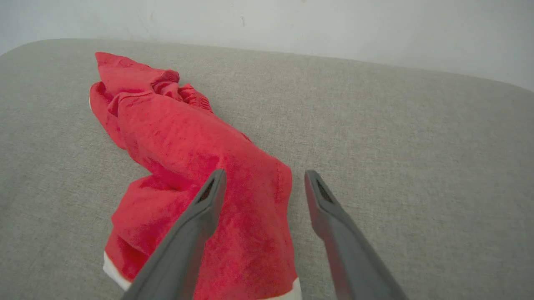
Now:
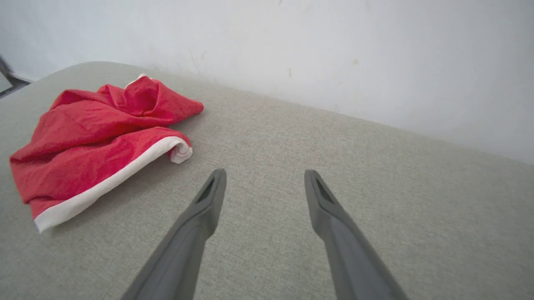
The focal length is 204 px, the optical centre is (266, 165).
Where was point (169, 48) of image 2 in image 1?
[114, 13]
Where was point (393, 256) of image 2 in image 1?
[341, 147]
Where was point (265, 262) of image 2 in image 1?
hidden
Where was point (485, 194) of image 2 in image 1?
[422, 95]
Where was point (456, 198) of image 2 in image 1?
[396, 101]
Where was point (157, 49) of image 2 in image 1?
[101, 17]
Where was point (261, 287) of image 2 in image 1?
hidden
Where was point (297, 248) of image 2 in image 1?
hidden
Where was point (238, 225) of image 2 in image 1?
hidden
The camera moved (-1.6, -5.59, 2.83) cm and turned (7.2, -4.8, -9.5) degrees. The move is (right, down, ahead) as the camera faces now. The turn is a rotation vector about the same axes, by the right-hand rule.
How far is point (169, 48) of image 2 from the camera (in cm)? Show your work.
Same point in image 1: (114, 13)
Lens distortion: too large to triangulate
Estimated depth ≈ 53.0 cm
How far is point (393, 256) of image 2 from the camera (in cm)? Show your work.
Same point in image 1: (341, 147)
Lens distortion: small
Corrected for the turn = (341, 147) rotated by (-7.2, 4.8, 9.5) degrees = (361, 187)
Shift in y = 187 - 256 = -69 px
Pixels from centre = 187 - 165 = 22 px
Depth = (focal length * move down - pixels from centre * move ahead) / shift = (204 * (-5.59) - 22 * 2.83) / (-69) = (-1140.36 - 62.26) / (-69) = -1202.62 / (-69) = 17.4 cm
